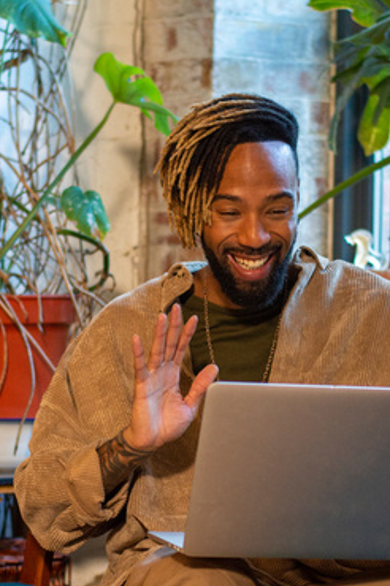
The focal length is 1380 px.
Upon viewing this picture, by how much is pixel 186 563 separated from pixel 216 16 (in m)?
1.67

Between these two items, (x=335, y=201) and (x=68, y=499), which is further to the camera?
(x=335, y=201)

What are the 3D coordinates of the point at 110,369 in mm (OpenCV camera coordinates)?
(-130, 118, 2116)

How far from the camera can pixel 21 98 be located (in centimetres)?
323

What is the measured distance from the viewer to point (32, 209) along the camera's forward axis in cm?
277

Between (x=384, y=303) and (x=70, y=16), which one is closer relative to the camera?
(x=384, y=303)

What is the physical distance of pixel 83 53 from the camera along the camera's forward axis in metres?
3.36

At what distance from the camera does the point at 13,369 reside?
2735 millimetres

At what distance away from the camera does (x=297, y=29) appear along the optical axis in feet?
10.9

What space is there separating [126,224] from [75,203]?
22.1 inches

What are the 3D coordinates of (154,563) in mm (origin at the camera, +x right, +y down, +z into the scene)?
(-56, 375, 1901)

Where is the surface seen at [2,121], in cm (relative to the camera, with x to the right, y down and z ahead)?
(-44, -39, 316)

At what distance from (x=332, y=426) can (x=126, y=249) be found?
1.83m

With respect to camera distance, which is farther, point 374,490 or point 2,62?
point 2,62

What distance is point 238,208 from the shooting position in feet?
6.91

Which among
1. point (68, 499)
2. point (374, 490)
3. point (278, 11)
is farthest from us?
point (278, 11)

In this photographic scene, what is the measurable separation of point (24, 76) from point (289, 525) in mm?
1808

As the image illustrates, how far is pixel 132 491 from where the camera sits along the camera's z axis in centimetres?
205

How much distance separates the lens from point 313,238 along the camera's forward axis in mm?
3337

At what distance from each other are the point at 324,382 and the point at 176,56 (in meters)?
1.40

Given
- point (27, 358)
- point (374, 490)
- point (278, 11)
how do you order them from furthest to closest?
point (278, 11), point (27, 358), point (374, 490)

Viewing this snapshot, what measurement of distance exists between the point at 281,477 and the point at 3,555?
116 cm

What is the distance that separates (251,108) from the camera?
2180 millimetres
